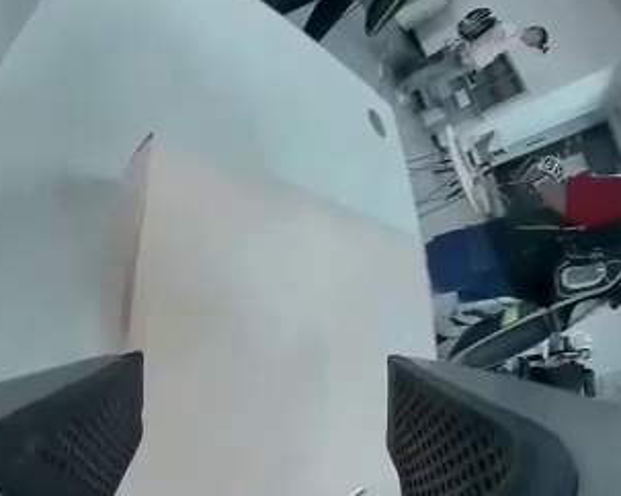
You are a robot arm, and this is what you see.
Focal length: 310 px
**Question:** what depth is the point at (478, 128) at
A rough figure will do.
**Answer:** 358 centimetres

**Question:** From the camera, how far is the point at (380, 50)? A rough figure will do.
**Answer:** 307 centimetres

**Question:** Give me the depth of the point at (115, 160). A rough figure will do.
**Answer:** 20 centimetres

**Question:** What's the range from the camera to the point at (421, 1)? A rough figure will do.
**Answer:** 319 centimetres

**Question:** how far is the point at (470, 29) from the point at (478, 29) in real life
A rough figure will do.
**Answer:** 9 centimetres

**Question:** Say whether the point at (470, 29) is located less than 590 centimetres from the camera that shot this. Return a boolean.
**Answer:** true

